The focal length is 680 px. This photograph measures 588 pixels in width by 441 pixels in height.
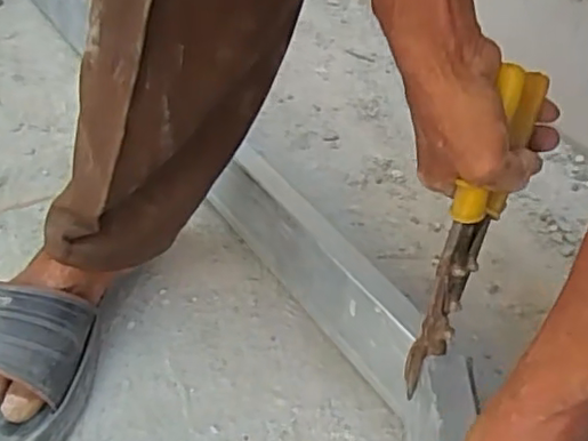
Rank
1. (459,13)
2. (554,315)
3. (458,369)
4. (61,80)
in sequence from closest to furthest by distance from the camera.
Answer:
1. (554,315)
2. (459,13)
3. (458,369)
4. (61,80)

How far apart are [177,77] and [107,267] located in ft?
0.619

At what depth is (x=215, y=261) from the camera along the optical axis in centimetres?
71.9

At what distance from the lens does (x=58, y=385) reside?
530 millimetres

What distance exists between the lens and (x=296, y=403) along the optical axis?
0.576 m

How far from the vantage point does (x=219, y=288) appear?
26.80 inches

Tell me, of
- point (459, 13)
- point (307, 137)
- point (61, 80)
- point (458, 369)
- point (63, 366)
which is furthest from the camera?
point (61, 80)

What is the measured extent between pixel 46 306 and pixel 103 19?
0.757 feet

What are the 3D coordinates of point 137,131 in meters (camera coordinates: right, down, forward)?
(-0.117, -0.066, 0.512)

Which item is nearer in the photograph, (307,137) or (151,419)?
(151,419)

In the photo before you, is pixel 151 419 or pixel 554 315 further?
pixel 151 419

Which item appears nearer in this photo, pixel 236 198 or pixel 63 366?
pixel 63 366

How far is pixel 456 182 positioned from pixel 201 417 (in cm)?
28.7

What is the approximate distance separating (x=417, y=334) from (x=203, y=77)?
248mm

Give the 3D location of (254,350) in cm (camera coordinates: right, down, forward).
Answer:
(-3.6, 11.8, 62.0)

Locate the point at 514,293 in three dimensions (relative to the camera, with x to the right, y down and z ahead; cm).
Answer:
(22.6, 7.4, 69.9)

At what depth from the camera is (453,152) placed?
40.0 centimetres

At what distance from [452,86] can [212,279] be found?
374 millimetres

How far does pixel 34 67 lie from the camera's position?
3.471ft

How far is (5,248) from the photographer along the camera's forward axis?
2.328 feet

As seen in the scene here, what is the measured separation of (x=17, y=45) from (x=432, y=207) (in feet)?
2.434

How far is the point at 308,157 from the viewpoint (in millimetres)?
907

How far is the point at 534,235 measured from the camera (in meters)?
0.783
